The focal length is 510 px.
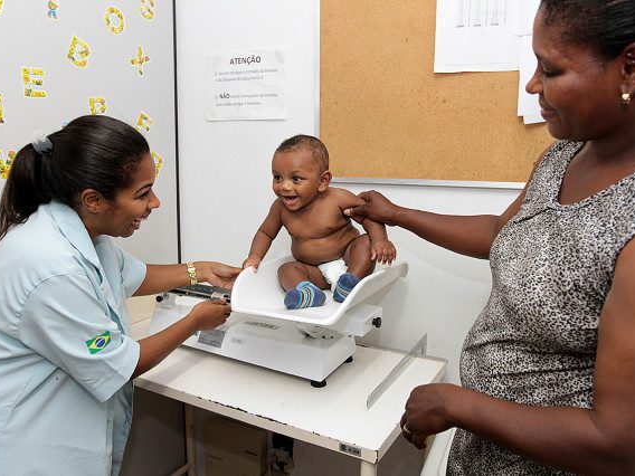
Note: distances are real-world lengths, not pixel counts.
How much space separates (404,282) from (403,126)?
50 centimetres

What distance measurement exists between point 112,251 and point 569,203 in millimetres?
1088

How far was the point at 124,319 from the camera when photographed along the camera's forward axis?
1271 mm

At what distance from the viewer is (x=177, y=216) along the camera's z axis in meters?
2.09

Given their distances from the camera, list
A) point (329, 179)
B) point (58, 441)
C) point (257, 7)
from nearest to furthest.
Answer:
point (58, 441) < point (329, 179) < point (257, 7)

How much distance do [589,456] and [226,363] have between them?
996mm

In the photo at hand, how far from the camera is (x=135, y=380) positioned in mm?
1345

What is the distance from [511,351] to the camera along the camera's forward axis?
830mm

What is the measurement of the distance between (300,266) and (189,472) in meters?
1.23

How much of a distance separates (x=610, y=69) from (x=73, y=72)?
1535 mm

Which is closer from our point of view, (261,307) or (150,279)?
(261,307)

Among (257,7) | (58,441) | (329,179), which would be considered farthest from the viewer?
(257,7)

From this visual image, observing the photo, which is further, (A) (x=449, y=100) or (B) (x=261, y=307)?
(A) (x=449, y=100)

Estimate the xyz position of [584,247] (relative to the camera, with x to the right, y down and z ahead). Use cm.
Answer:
(36, 1, 69)

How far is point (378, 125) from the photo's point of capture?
1.61 metres

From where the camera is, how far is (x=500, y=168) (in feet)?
4.79

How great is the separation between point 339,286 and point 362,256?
16 centimetres

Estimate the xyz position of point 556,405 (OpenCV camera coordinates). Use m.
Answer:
(0.36, 0.25, 0.77)

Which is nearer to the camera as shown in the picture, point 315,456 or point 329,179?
point 329,179

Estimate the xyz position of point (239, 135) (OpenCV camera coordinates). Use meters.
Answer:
(-0.29, -0.38, 1.90)

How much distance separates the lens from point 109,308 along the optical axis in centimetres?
117

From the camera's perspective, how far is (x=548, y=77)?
712 mm

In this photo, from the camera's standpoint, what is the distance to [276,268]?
144cm
